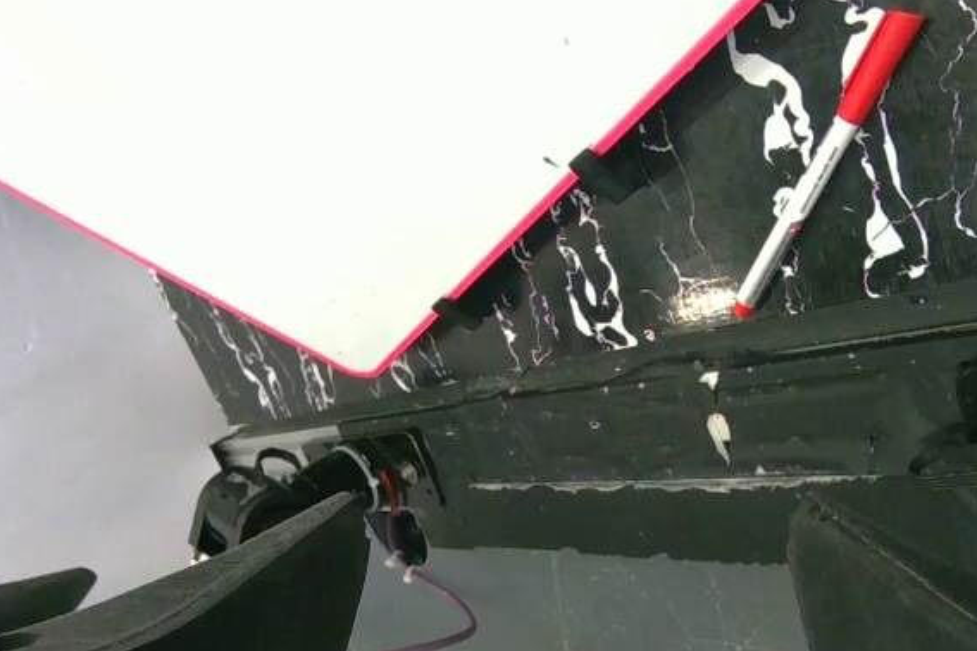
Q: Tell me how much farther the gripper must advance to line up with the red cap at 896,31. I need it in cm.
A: 19.0 cm
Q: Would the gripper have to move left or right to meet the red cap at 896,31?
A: right
